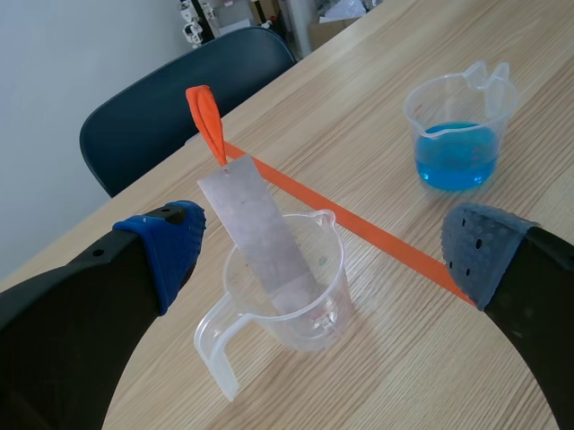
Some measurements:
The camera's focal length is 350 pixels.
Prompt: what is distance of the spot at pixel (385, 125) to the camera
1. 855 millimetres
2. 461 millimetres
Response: 2.

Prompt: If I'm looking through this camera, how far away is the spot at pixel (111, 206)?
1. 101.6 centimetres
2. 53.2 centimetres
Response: 2.

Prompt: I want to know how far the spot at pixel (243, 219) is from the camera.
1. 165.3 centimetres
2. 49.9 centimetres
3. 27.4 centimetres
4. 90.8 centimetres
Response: 3.

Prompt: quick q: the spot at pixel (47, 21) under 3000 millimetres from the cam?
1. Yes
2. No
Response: 1.

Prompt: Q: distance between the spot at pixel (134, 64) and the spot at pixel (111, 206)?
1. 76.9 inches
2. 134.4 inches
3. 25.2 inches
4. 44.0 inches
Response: 4.

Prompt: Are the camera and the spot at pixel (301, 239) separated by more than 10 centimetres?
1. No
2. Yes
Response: 2.

